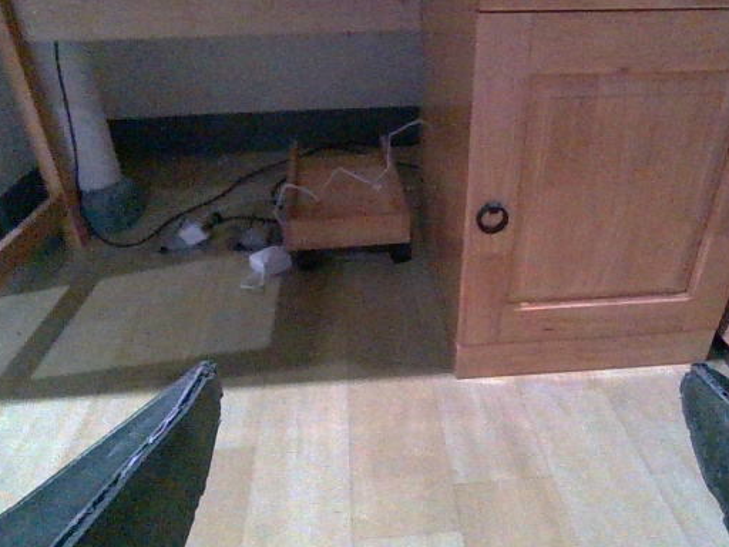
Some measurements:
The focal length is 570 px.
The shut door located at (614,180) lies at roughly 700 mm from the camera.
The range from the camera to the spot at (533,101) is 652 mm.
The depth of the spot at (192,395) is 90 mm.
